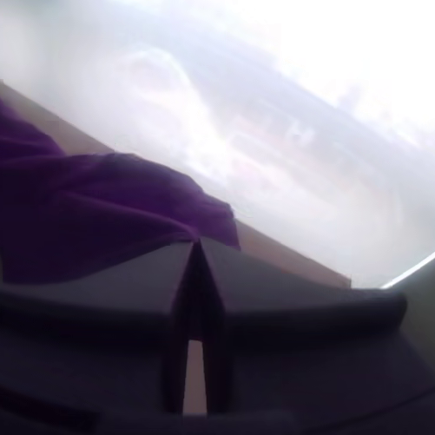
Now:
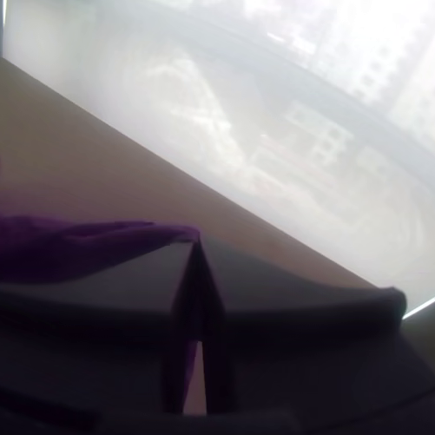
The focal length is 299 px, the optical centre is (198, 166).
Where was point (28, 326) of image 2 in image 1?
on the gripper
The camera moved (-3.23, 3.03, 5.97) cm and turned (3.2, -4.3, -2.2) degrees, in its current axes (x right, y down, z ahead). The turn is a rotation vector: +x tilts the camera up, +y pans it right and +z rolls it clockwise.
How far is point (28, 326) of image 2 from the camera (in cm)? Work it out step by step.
In image 1: it moves with the camera, so can't triangulate
Depth ~ 3.6 cm
